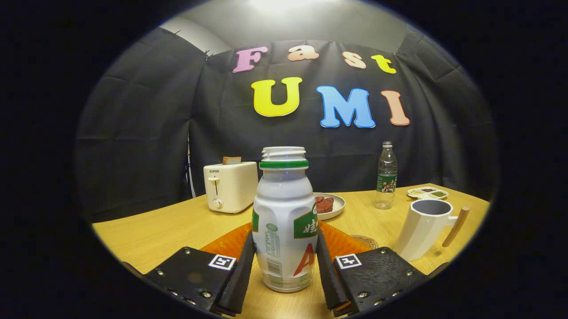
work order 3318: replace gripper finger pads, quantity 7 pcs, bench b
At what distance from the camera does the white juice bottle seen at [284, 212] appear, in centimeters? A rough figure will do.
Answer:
9 cm.
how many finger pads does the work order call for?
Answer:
it calls for 7 pcs.
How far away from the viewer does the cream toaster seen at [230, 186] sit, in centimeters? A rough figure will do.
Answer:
37 cm.
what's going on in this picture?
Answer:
a gripper is positioned around a white bottle on a wooden table, with a toaster, a mug and another bottle nearby and colorful letters on a dark curtain behind.
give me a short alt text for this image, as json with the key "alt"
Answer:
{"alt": "a gripper around a white bottle on a wooden table, with colorful letters on a black curtain behind"}
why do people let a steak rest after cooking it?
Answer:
resting helps the meat hold on to its juices when you cut it.
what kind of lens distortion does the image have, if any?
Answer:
strong fisheye, with black edges
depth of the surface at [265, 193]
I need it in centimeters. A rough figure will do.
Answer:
10 cm.
